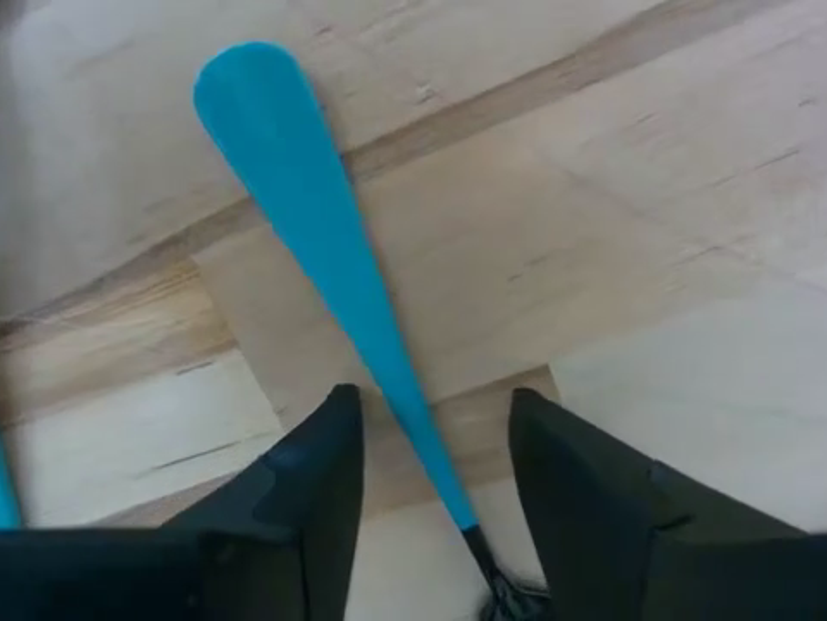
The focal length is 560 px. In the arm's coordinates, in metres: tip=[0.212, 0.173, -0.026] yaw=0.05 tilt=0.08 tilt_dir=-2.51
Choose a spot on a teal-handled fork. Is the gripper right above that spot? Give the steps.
Teal-handled fork: at (369, 318)
Where the gripper would land: (439, 413)
Gap right in the image ≈ -0.012 m
Gap up in the image ≈ 0.029 m
Image right, in the arm's axes = (cos(yaw), sin(yaw)) = (cos(0.05), sin(0.05)) = (0.999, 0.050)
Image up, in the arm's axes = (-sin(yaw), cos(yaw)) = (-0.050, 0.999)
Move = gap right · image right + gap up · image up = -0.012 · (0.999, 0.050) + 0.029 · (-0.050, 0.999) = (-0.013, 0.028) m
New position = tip + move = (0.212, 0.173) + (-0.013, 0.028) = (0.199, 0.201) m
Distance to move = √((-0.013)² + 0.028²) = 0.031 m
Lined up (within 0.02 m)? 0.031 ≥ 0.02, so no
